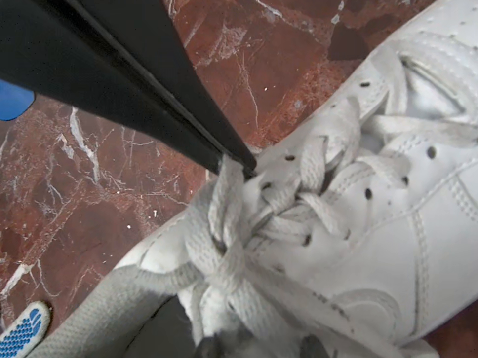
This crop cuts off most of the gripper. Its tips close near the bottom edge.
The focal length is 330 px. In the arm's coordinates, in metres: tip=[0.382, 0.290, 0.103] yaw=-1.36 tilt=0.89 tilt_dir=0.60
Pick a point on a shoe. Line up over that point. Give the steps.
Shoe: at (431, 175)
Going straight down, the gripper lands at: (252, 351)
Error right in the picture ≈ 0.053 m
Error up in the picture ≈ 0.048 m
Picture right, in the arm's axes = (cos(yaw), sin(yaw)) = (cos(-1.36), sin(-1.36)) = (0.209, -0.978)
Picture up, in the arm's axes = (-sin(yaw), cos(yaw)) = (0.978, 0.209)
Move = error right × picture right + error up × picture up = 0.053 × (0.209, -0.978) + 0.048 × (0.978, 0.209) = (0.058, -0.042) m
Goal = tip + move = (0.382, 0.290) + (0.058, -0.042) = (0.440, 0.248) m
Length of the move = √(0.058² + (-0.042)²) = 0.072 m
Lined up to begin with (within 0.02 m)? 0.072 ≥ 0.02, so no
